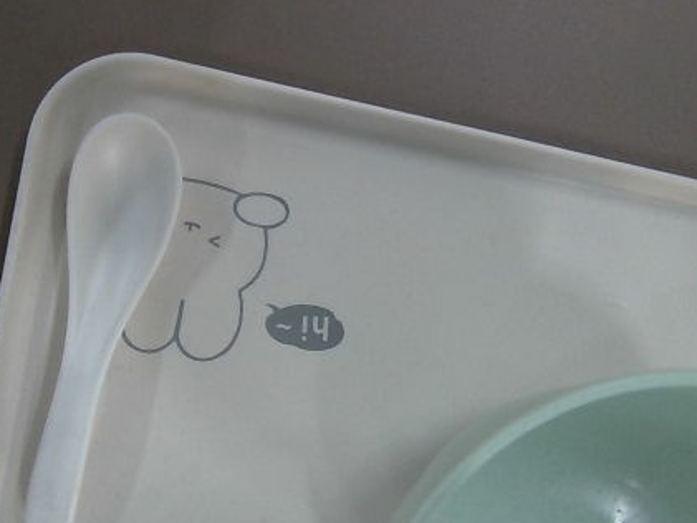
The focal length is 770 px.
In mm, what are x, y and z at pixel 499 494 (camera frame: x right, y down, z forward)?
(38, 59, 195)

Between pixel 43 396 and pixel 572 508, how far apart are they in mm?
173

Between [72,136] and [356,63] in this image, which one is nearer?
[72,136]

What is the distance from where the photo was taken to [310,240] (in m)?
0.274

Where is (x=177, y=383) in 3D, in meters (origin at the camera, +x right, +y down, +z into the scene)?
(-0.061, 0.043, 0.269)

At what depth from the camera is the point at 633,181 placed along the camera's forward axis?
29.2cm

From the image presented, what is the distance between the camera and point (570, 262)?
0.290 metres

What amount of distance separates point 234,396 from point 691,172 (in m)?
0.189

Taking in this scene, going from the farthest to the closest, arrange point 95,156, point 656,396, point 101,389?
point 101,389
point 95,156
point 656,396

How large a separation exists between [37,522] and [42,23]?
0.169 metres

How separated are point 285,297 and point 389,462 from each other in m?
0.073

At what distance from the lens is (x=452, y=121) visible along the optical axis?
0.282m

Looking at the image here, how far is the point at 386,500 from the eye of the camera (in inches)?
11.17

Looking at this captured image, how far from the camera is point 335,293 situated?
276 millimetres

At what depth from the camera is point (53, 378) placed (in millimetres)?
257

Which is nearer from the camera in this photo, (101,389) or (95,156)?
(95,156)

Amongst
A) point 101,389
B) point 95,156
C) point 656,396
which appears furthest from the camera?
point 101,389

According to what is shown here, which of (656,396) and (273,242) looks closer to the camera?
(656,396)

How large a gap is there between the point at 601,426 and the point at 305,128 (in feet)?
0.461

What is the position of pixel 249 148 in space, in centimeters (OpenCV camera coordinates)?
(-3.5, -4.0, 26.9)

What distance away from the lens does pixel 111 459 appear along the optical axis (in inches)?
10.47

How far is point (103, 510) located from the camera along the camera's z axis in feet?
0.874

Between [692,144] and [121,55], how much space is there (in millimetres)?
208
